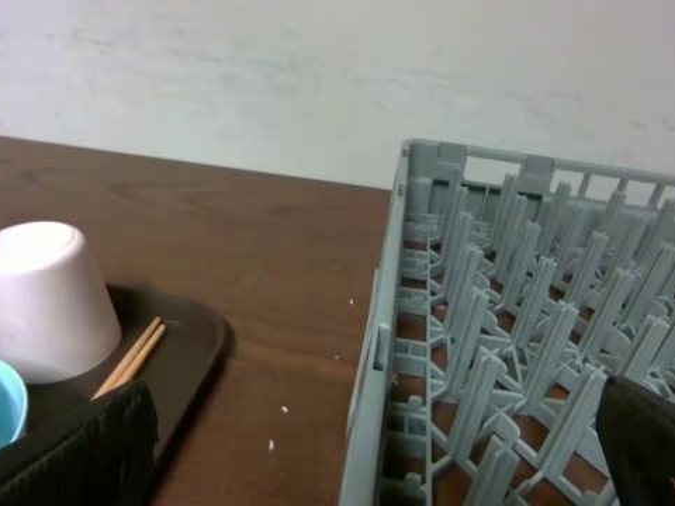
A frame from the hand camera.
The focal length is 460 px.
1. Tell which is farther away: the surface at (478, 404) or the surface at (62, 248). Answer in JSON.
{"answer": "surface at (62, 248)"}
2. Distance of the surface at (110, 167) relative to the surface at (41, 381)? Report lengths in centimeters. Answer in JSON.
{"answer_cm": 37.4}
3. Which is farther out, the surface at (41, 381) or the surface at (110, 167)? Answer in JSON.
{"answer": "surface at (110, 167)"}
